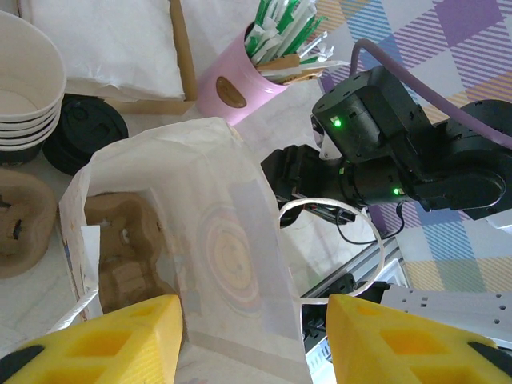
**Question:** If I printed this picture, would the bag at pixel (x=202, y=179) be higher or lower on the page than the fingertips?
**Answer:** In the picture, the bag at pixel (x=202, y=179) appears higher than the fingertips.

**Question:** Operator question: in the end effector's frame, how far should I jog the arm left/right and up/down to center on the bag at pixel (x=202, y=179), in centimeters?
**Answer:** It's 5 cm left and 5 cm down.

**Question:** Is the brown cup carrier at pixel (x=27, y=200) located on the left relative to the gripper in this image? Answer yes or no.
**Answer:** Yes.

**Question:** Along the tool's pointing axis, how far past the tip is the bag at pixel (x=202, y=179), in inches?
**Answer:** I'd say 8 in.

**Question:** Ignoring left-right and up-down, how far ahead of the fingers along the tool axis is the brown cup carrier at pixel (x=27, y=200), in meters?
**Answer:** About 0.23 m.

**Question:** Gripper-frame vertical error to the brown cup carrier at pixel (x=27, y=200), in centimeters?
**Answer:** Go 8 cm down.

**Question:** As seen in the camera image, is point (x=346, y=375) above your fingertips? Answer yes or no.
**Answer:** No.

